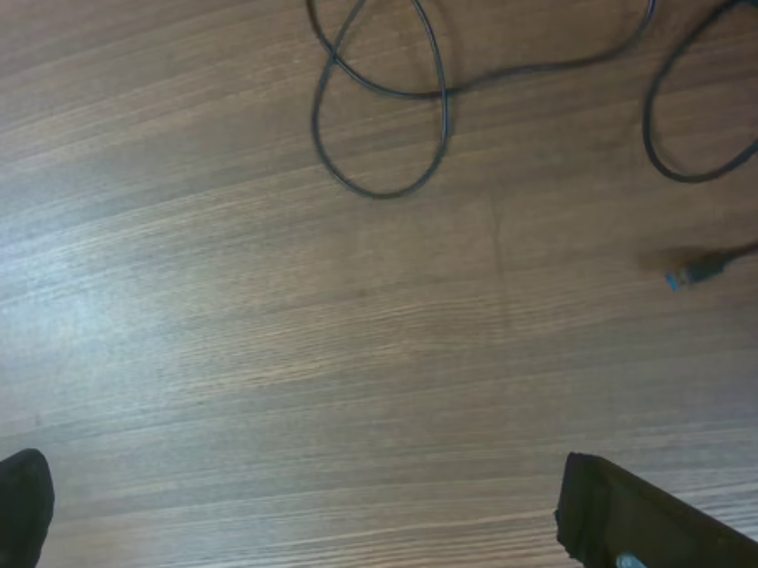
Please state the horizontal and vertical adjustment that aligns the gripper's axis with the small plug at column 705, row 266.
Right by 10.0 inches, down by 2.5 inches.
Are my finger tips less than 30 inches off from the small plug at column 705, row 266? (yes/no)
Yes.
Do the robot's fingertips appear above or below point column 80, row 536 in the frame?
Above.
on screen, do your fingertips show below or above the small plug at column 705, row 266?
Below.
